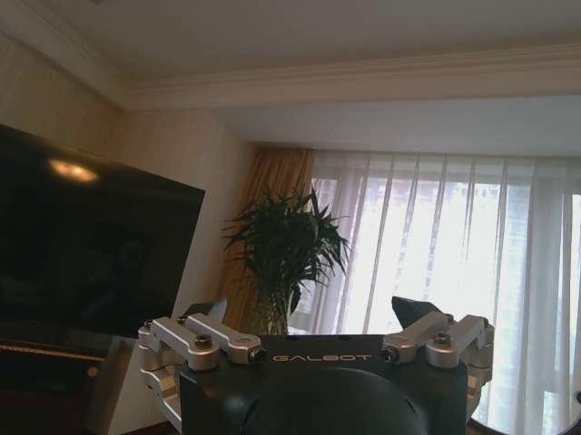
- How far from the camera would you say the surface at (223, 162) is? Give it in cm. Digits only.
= 271.5
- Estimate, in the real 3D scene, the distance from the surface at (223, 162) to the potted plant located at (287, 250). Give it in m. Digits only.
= 1.060
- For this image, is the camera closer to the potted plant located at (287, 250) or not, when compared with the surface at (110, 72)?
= Yes.
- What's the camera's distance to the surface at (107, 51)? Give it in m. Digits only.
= 2.395
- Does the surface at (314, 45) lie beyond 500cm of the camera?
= No.
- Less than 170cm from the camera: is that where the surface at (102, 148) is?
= No.
